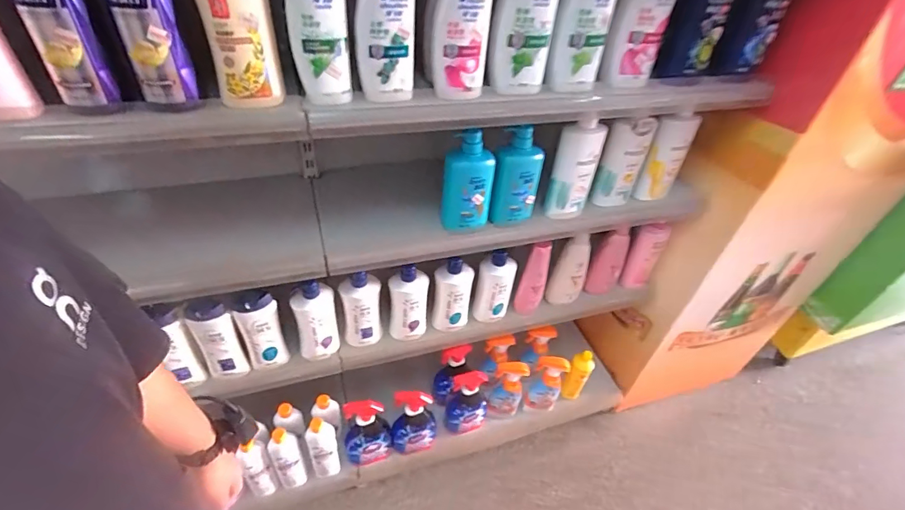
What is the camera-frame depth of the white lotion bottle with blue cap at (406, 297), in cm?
102.0
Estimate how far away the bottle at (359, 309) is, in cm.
98.0
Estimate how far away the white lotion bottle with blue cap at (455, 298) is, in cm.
105.6
